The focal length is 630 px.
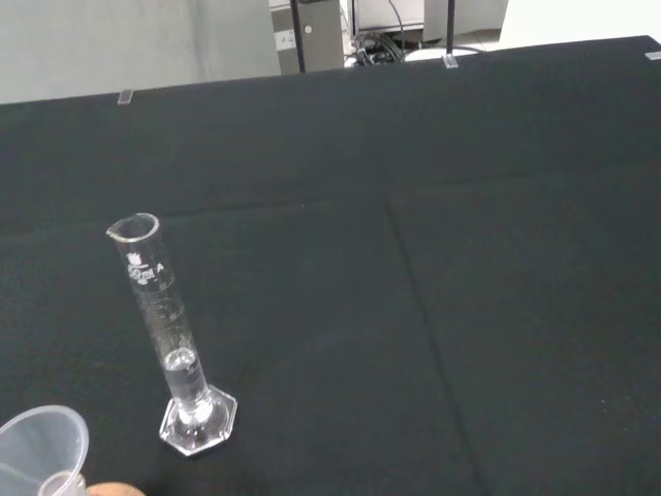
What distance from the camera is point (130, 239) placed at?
0.374 meters

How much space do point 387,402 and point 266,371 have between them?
0.349ft

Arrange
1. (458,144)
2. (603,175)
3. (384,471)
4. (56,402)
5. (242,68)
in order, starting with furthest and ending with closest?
(242,68) > (458,144) > (603,175) > (56,402) > (384,471)

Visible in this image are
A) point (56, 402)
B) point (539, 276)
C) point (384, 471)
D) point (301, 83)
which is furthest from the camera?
point (301, 83)

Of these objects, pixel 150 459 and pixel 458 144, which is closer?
pixel 150 459

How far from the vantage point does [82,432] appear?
350mm

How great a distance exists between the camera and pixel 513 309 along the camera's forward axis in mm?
576

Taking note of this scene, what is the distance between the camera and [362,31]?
2.699 m

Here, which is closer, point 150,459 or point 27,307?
point 150,459

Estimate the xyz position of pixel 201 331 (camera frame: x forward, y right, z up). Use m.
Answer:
(0.579, -0.120, -0.075)

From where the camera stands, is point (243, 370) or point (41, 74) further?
point (41, 74)

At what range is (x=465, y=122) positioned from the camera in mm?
836

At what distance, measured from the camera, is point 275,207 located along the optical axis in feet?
2.354

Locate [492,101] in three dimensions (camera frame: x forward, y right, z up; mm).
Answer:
(873, 219, 203)

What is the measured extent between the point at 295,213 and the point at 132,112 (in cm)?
35.6

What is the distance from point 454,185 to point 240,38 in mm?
1282

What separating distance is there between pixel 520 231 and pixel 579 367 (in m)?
0.178

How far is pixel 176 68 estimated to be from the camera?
1750 mm

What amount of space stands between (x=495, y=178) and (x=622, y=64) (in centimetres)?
36.0

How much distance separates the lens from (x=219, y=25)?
5.794 feet

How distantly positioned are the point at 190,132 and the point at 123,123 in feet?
0.349

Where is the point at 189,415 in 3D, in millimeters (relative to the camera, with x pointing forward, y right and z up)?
(482, -109, -127)

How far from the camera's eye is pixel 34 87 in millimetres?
1549
